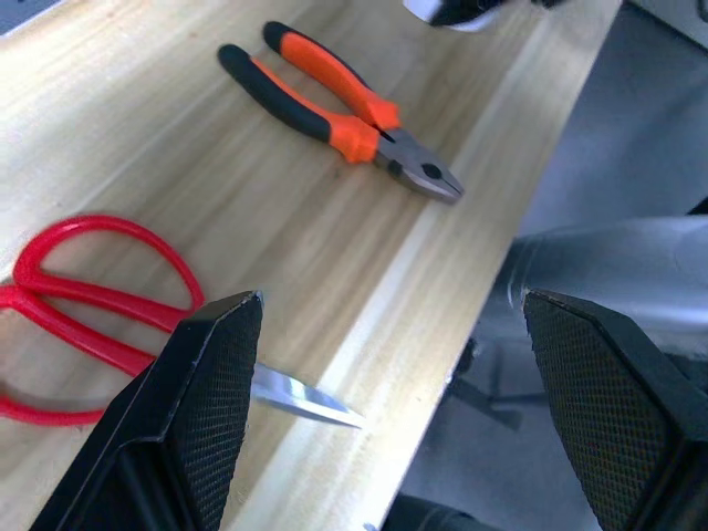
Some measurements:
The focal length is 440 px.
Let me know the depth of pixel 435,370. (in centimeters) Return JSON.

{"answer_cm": 22.1}

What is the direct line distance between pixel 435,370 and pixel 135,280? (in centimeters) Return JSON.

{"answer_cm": 15.0}

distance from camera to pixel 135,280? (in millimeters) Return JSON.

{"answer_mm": 198}

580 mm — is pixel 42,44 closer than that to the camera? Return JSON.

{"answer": true}

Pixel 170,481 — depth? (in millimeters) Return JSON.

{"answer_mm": 61}

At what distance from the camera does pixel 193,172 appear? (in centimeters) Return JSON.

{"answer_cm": 23.1}

